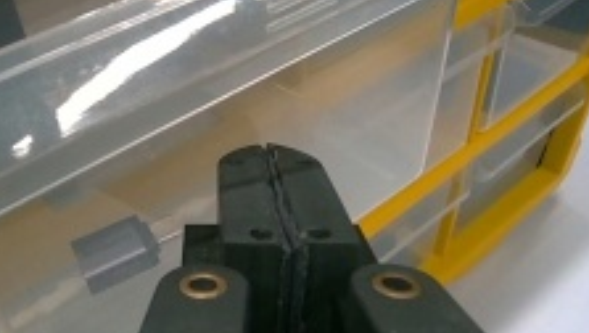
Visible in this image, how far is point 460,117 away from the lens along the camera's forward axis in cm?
29.8

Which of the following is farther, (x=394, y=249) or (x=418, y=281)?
(x=394, y=249)

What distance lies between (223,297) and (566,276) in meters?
0.39

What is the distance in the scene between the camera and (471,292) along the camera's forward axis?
39.6 centimetres

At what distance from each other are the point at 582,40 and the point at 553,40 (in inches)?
1.55

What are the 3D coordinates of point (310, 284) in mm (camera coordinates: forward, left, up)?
(83, -2, -17)

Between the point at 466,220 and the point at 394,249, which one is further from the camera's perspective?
the point at 466,220

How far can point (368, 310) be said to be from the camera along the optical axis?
0.07 meters

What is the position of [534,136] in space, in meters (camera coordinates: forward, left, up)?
(0.365, -0.140, 0.018)

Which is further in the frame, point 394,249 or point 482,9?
point 394,249

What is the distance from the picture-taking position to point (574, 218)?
17.57 inches

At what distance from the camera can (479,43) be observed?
0.26 meters

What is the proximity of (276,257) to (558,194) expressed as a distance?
0.43 metres

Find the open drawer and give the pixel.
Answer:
(170,17)

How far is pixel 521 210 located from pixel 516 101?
0.11 metres

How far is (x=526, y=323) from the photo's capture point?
1.246 ft

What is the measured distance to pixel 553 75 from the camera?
1.183ft

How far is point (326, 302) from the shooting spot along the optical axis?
0.277 feet
